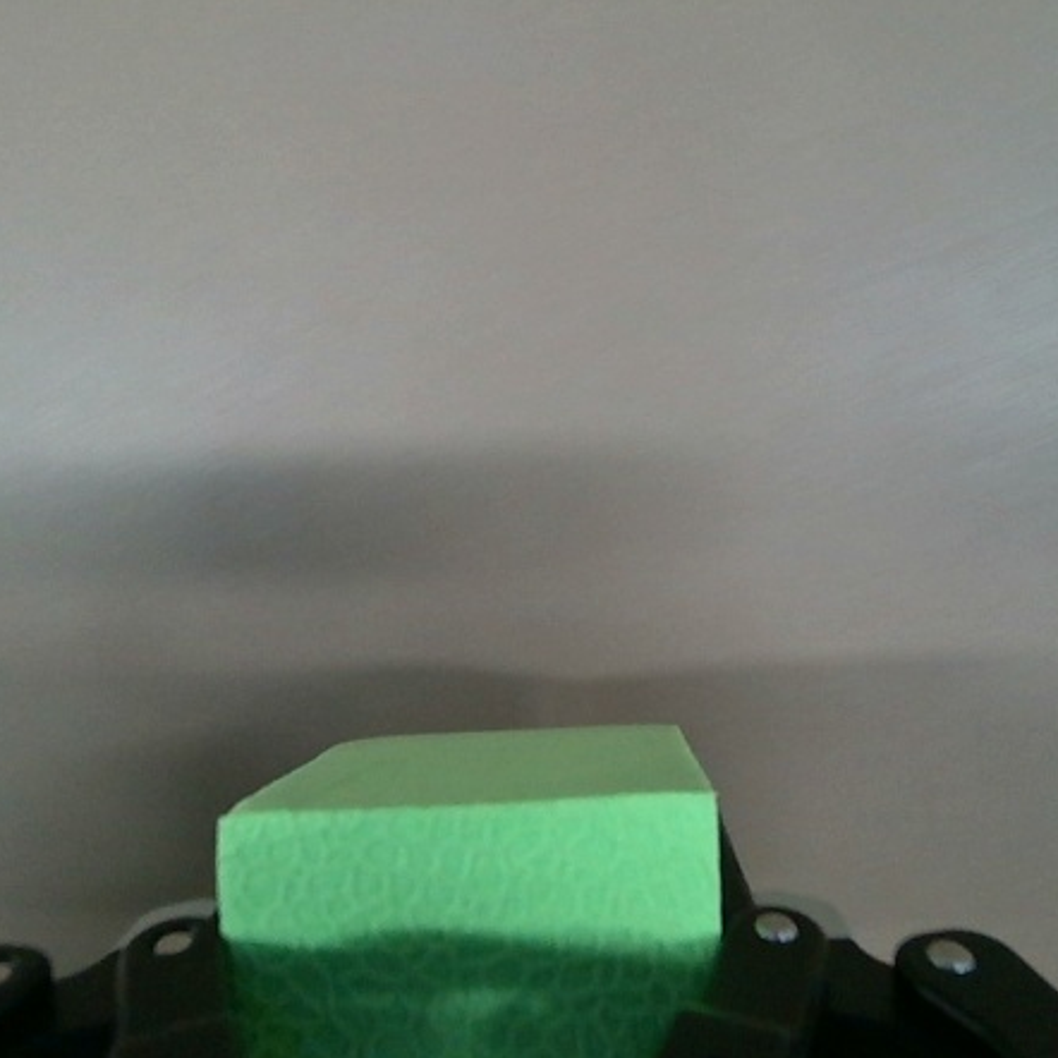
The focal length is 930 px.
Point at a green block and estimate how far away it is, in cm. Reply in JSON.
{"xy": [472, 898], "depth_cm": 10.8}
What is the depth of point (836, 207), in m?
0.208
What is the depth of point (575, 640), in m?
0.223
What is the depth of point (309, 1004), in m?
0.109
